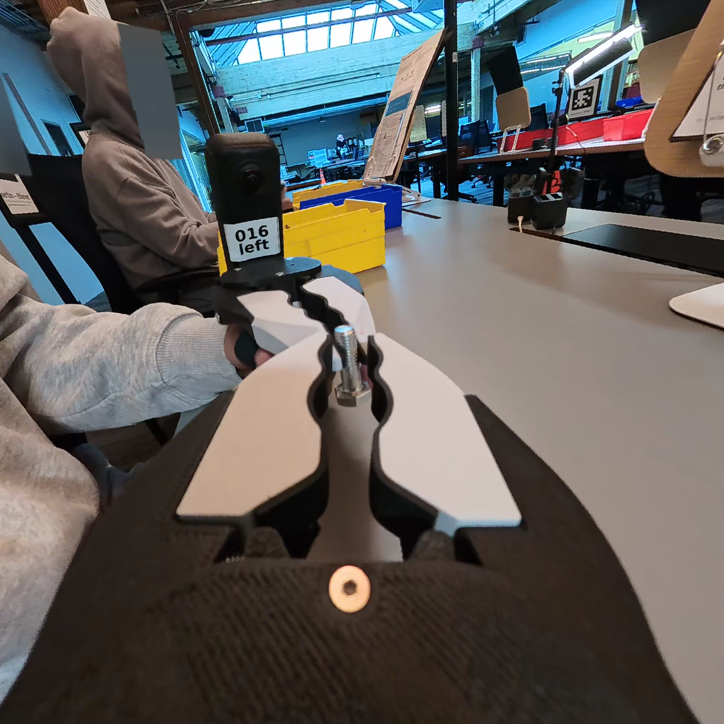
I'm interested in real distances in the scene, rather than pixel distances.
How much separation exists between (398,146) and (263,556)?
52.63 inches

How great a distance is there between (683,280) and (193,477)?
0.512m

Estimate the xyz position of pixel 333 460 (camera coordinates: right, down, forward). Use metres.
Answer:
(-0.021, 0.070, 0.244)

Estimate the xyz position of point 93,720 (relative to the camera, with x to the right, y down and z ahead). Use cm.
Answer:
(-3.1, 4.1, 3.8)

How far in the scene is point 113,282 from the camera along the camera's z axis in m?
0.997

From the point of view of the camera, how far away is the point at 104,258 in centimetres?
97.3

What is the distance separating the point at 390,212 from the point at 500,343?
72.0 cm

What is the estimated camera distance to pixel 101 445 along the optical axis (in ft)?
4.865

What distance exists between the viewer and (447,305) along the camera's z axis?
43.1cm

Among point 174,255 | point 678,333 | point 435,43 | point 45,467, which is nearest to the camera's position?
point 45,467

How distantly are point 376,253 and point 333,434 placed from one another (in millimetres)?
416

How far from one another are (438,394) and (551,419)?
0.612 feet

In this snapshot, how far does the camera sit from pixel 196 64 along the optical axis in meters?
4.668

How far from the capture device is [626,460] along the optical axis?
207 millimetres

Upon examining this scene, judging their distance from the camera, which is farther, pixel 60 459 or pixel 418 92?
pixel 418 92

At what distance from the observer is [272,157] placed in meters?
0.210

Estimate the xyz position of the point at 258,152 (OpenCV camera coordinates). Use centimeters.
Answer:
(-6.4, -13.0, 20.4)

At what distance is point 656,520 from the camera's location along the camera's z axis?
176 millimetres

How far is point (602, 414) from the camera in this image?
9.41 inches

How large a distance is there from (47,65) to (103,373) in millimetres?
6330

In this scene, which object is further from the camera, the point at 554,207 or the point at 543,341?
the point at 554,207

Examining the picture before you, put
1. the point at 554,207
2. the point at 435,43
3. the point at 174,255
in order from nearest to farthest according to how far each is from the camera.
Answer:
the point at 554,207, the point at 174,255, the point at 435,43

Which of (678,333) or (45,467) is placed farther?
(678,333)
